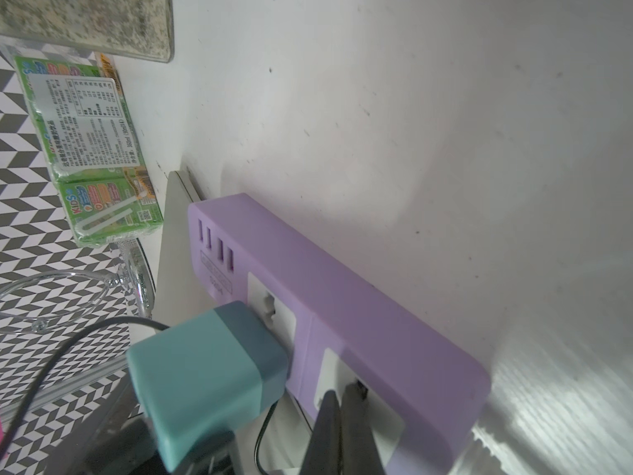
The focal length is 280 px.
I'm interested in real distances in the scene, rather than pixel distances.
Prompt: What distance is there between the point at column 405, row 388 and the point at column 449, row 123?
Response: about 0.072 m

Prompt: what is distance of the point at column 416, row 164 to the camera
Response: about 0.090 m

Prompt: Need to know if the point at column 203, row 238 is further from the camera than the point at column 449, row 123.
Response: yes

